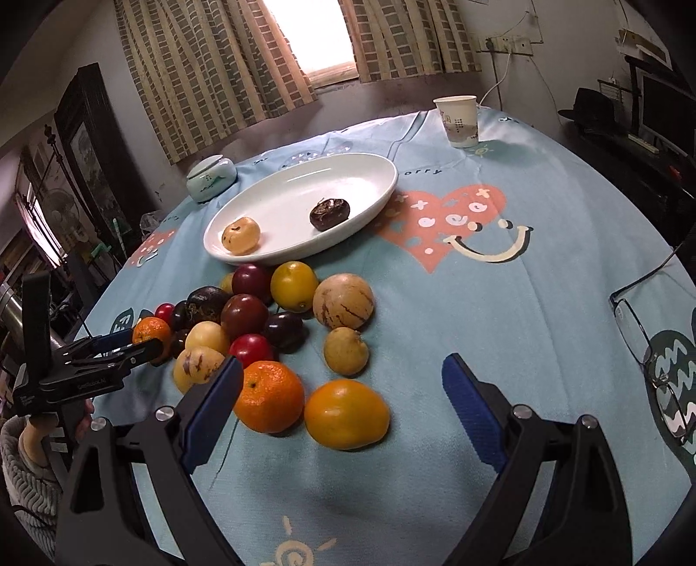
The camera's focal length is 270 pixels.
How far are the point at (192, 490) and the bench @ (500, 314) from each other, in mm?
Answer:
178 millimetres
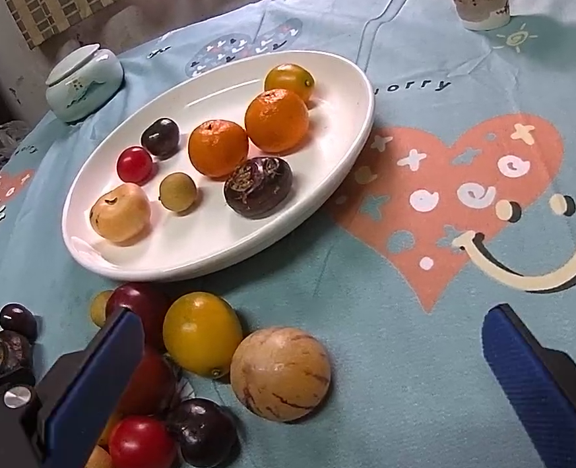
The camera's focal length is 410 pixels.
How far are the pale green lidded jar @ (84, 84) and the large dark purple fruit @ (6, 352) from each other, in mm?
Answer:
440 millimetres
